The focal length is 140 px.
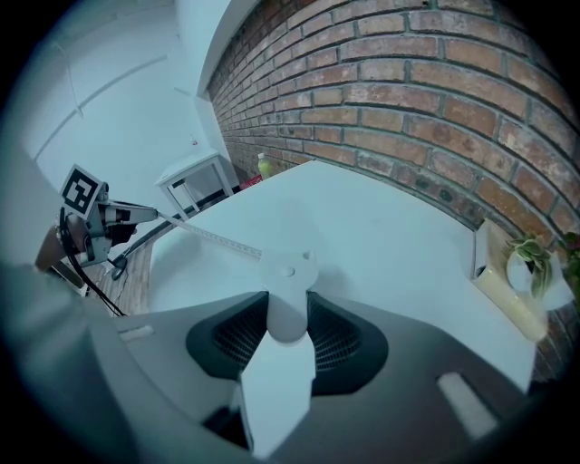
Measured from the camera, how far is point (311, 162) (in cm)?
47.0

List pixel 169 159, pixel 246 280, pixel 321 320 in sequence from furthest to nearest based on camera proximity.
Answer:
pixel 169 159
pixel 246 280
pixel 321 320

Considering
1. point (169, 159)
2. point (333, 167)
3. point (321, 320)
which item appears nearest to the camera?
point (321, 320)

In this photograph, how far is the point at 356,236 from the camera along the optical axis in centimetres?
21.9

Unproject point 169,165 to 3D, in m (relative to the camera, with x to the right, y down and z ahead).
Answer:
(-1.508, -0.779, 1.299)

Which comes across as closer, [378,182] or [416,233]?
[416,233]

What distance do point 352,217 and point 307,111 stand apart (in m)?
0.408

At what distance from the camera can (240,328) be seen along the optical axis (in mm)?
70

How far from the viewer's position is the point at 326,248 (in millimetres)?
212

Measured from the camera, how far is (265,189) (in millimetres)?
371

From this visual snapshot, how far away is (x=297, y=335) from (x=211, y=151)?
1.403 meters

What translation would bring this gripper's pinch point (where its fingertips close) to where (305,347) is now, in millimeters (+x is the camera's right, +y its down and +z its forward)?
(24, 77, 13)

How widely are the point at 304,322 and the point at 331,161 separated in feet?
1.549

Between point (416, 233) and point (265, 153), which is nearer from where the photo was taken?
point (416, 233)

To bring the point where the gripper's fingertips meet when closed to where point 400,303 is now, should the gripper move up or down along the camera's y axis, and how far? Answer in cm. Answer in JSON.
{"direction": "down", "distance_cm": 4.4}

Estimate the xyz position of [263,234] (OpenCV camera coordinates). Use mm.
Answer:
(-51, 13, 255)

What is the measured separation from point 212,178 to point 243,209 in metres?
1.852

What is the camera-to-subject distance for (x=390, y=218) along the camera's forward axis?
231 mm

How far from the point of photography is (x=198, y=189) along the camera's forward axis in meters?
1.712

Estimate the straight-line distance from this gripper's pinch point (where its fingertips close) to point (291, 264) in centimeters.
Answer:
2.5

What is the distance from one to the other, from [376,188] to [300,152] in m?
0.363

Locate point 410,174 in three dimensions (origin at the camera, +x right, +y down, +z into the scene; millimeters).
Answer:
(284, -126, 251)

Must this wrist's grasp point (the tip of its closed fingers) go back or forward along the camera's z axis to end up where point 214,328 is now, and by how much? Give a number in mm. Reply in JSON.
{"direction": "back", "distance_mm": 55}

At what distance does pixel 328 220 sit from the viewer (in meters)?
0.254

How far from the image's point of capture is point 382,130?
0.249m

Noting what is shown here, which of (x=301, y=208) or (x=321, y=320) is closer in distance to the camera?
(x=321, y=320)

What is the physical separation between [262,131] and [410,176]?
74.7 centimetres
